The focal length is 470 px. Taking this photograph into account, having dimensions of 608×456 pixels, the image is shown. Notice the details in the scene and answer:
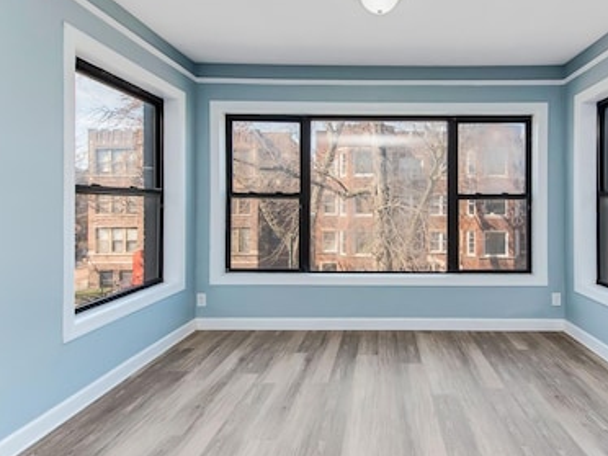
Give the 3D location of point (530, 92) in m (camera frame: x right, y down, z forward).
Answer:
(2.09, -1.25, 4.01)

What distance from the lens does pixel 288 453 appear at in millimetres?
2351

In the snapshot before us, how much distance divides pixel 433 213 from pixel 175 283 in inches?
93.7

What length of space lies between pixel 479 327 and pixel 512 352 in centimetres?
62

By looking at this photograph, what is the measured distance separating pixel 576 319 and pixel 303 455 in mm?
2838

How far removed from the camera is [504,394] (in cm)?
283

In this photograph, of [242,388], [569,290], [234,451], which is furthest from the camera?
[569,290]

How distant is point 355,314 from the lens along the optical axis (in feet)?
14.5

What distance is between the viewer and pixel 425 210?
14.4ft

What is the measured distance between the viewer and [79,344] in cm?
299

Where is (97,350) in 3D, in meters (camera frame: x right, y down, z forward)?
(-1.22, 0.73, 3.17)

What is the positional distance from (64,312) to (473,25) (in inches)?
123

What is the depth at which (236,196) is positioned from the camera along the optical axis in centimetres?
462

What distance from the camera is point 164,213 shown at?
4.25 metres

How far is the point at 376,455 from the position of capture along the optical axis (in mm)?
2263

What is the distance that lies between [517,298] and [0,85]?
401 centimetres

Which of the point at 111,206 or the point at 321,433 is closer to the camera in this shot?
the point at 321,433

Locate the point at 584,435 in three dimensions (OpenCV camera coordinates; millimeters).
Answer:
(1436, 1062, 2292)

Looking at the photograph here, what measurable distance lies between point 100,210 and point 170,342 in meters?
1.33

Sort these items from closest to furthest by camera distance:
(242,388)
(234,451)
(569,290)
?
(234,451)
(242,388)
(569,290)

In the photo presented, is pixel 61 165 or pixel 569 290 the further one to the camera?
pixel 569 290

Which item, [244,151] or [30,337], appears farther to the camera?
[244,151]

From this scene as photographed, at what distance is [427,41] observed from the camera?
348 cm
